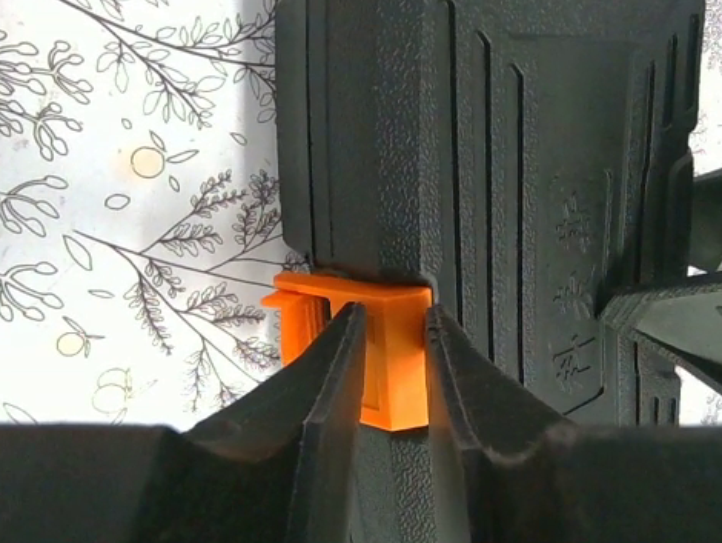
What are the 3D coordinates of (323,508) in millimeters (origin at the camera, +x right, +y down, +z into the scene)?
(-4, 27, 70)

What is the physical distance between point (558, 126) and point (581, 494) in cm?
15.1

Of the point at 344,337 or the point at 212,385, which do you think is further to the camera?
the point at 212,385

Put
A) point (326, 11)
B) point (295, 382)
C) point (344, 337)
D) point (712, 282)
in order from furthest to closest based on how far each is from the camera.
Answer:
point (712, 282)
point (326, 11)
point (344, 337)
point (295, 382)

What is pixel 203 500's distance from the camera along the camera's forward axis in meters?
0.040

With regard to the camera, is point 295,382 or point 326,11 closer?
point 295,382

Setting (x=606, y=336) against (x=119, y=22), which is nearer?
(x=119, y=22)

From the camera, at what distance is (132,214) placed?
6.76 inches

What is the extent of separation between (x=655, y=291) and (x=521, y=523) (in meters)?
0.161

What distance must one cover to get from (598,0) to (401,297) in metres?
0.104

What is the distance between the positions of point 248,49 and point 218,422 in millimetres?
131

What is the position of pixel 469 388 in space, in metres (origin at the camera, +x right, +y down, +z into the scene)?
(0.017, 0.018, 0.092)

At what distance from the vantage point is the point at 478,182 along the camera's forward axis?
0.153m

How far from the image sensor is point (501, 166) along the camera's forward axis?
0.156m

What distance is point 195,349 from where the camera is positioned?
7.49 inches

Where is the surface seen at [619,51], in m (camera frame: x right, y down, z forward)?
(0.079, -0.067, 0.173)

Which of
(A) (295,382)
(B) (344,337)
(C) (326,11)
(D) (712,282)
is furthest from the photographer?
(D) (712,282)

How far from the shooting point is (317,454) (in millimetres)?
66

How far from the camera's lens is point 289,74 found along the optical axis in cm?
16.6

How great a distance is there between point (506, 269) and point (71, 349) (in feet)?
0.400

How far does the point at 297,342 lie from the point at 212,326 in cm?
3.4

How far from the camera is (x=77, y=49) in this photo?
15.6 cm

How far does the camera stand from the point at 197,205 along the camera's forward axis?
0.592 ft
